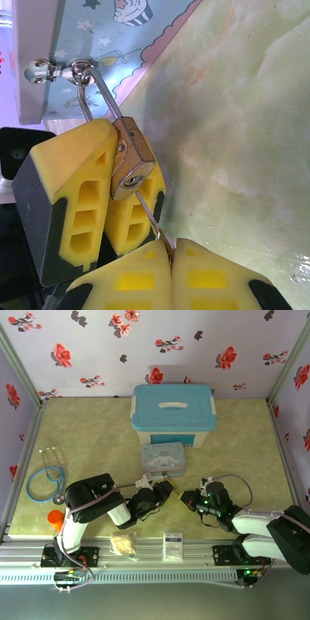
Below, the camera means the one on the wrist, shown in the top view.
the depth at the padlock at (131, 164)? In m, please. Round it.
0.10 m.

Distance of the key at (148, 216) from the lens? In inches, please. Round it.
5 in.

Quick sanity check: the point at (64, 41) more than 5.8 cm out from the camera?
Yes.

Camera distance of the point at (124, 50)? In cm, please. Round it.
13 cm.

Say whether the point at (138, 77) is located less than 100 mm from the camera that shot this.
No.

